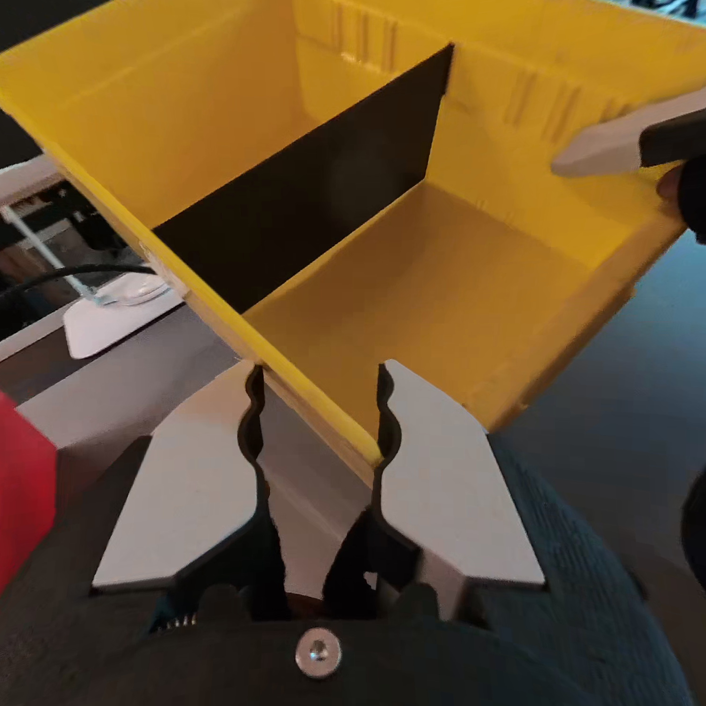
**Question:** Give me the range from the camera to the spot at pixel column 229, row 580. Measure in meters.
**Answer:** Roughly 0.063 meters

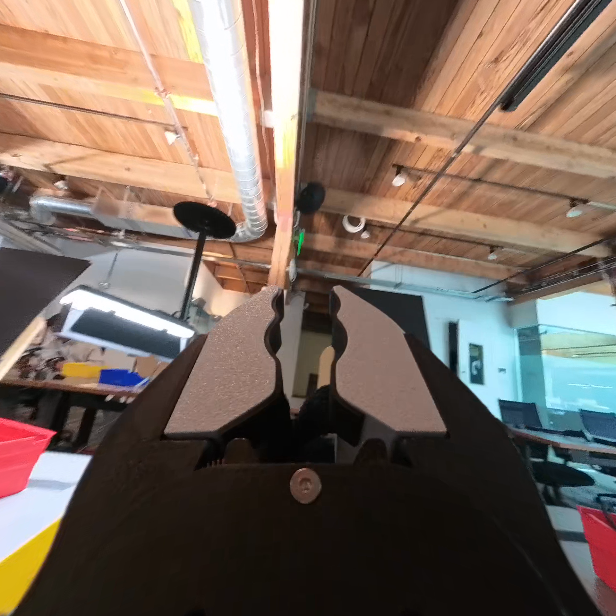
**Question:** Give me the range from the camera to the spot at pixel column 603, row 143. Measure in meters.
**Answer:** Roughly 2.463 meters

